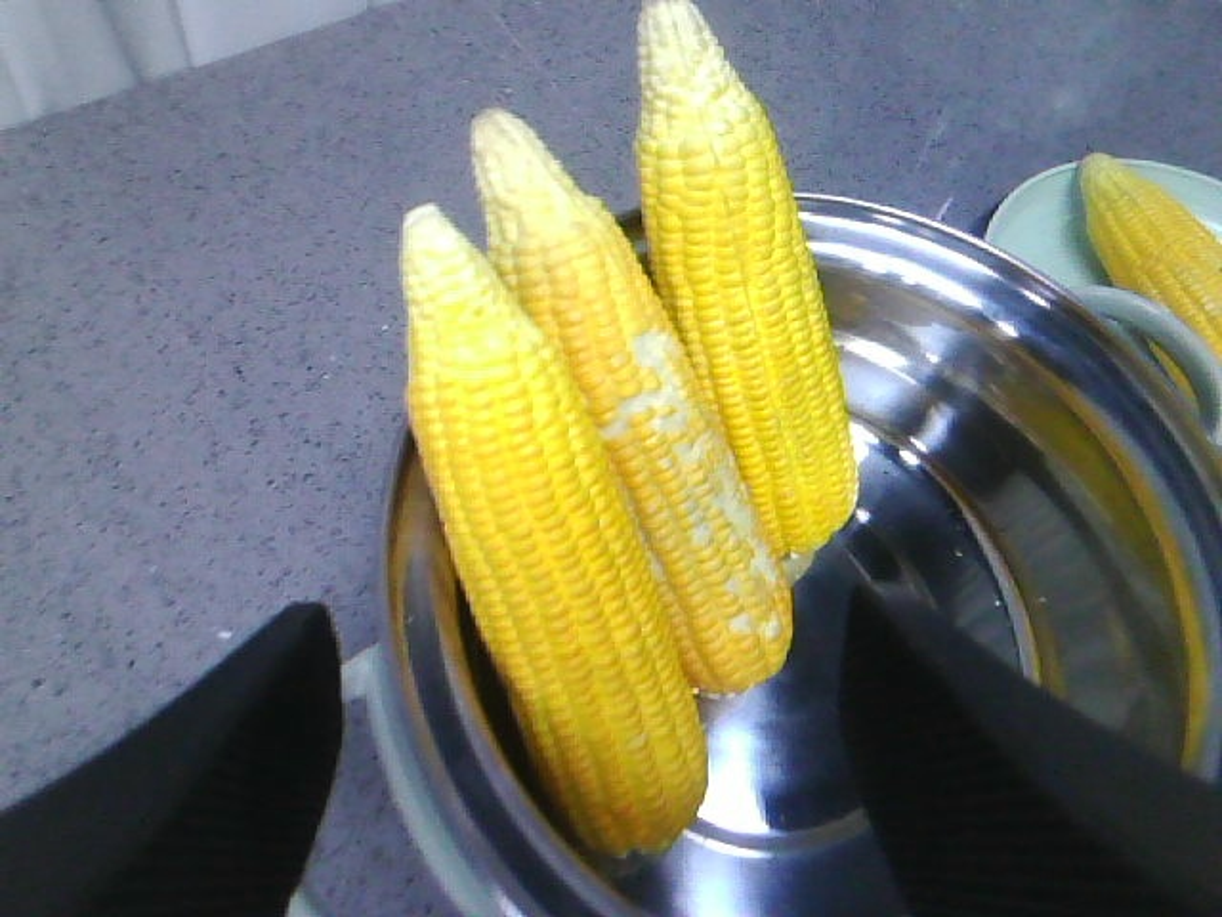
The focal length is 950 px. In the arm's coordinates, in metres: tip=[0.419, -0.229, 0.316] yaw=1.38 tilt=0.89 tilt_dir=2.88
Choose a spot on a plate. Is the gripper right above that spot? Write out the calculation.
Plate: pixel (1037, 224)
Spot straight below the gripper: (533, 788)
Gap right in the image ≈ 0.251 m
Gap up in the image ≈ 0.287 m
Image right, in the arm's axes = (cos(yaw), sin(yaw)) = (cos(1.38), sin(1.38)) = (0.190, 0.982)
Image up, in the arm's axes = (-sin(yaw), cos(yaw)) = (-0.982, 0.190)
Move = gap right · image right + gap up · image up = 0.251 · (0.190, 0.982) + 0.287 · (-0.982, 0.190) = (-0.234, 0.301) m
Target = tip + move = (0.419, -0.229) + (-0.234, 0.301) = (0.185, 0.072) m
Distance to move = √((-0.234)² + 0.301²) = 0.381 m
Lined up (within 0.02 m)? 0.381 ≥ 0.02, so no
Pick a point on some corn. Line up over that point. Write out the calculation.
Corn: pixel (537, 516)
Spot straight below the gripper: (533, 788)
Gap right in the image ≈ -0.002 m
Gap up in the image ≈ 0.058 m
Image right, in the arm's axes = (cos(yaw), sin(yaw)) = (cos(1.38), sin(1.38)) = (0.190, 0.982)
Image up, in the arm's axes = (-sin(yaw), cos(yaw)) = (-0.982, 0.190)
Move = gap right · image right + gap up · image up = -0.002 · (0.190, 0.982) + 0.058 · (-0.982, 0.190) = (-0.057, 0.009) m
Target = tip + move = (0.419, -0.229) + (-0.057, 0.009) = (0.362, -0.220) m
Distance to move = √((-0.057)² + 0.009²) = 0.058 m
Already lined up (within 0.02 m)? 0.058 ≥ 0.02, so no
